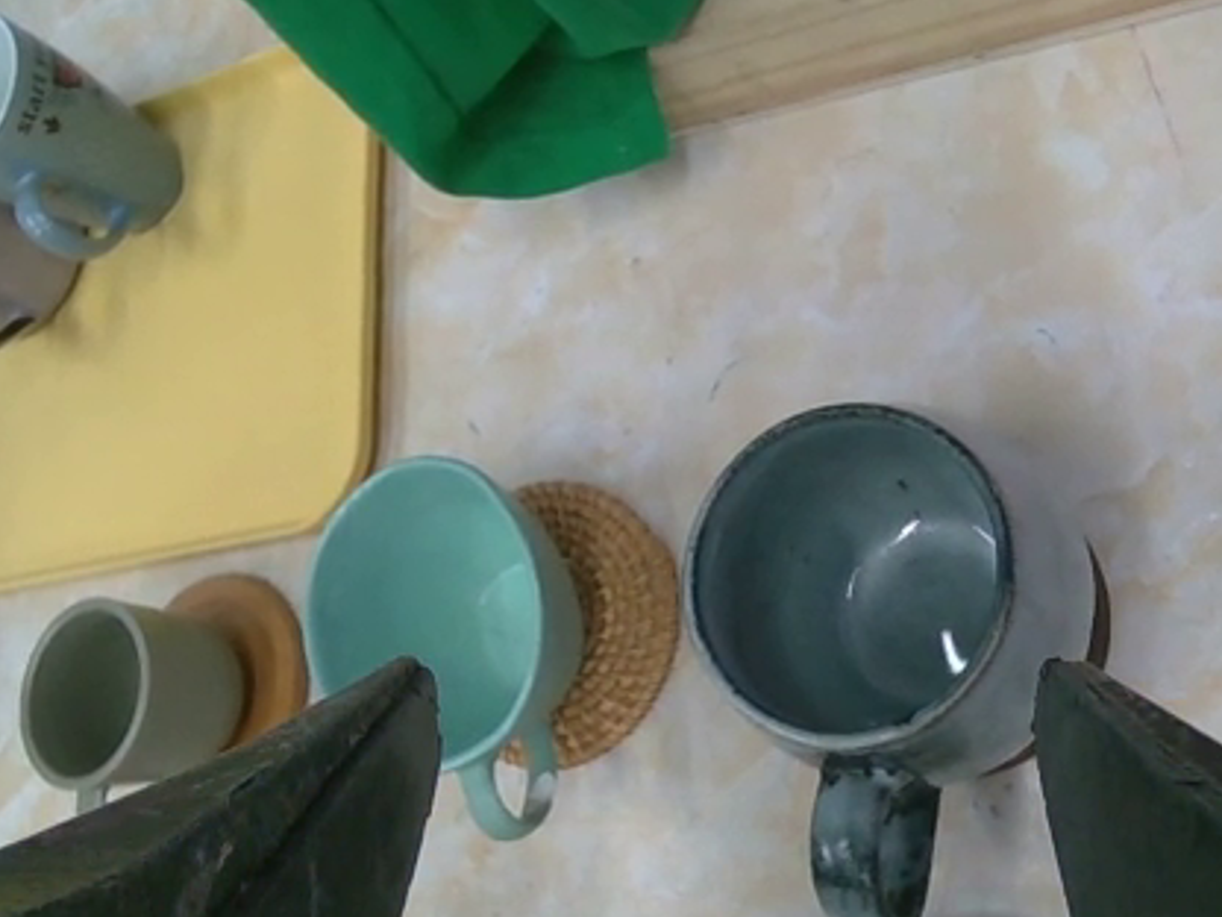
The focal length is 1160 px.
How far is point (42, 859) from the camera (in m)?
0.082
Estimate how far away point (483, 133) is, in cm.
36.1
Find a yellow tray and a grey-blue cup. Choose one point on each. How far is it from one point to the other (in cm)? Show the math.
Yellow tray: at (192, 410), depth ≈ 49.0 cm
Grey-blue cup: at (859, 615), depth ≈ 34.2 cm
Gap across the image ≈ 28.4 cm
Depth gap = 49.0 − 34.2 = 14.8 cm
Distance = √(gap across the image² + depth gap²) = √(28.4² + 14.8²) = 32.0 cm
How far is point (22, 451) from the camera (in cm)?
53.1
